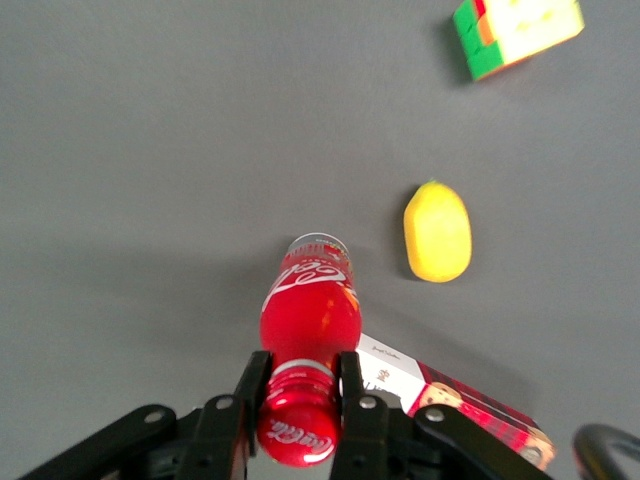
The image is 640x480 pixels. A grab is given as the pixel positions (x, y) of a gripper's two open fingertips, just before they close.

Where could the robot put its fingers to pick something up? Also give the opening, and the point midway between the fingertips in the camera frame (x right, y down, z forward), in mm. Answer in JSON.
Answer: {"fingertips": [[389, 235], [473, 229]], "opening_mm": 73, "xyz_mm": [91, -7, 328]}

